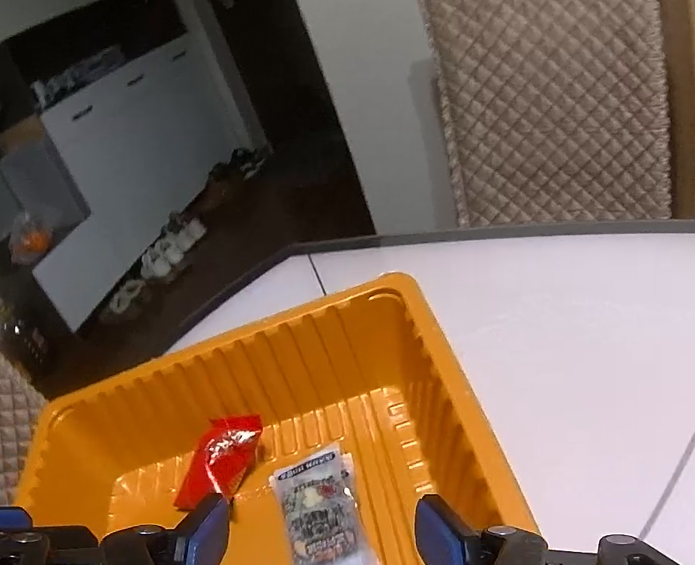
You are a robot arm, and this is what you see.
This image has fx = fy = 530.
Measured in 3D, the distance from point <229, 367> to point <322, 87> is 109.4 inches.
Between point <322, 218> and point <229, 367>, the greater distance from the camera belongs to point <322, 218>.
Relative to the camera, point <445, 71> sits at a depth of 37.2 inches.
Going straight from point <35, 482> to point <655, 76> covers 40.8 inches.
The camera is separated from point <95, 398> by 13.1 inches.
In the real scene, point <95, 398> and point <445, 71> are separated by 33.4 inches, point to point.
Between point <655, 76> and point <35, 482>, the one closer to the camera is point <35, 482>.
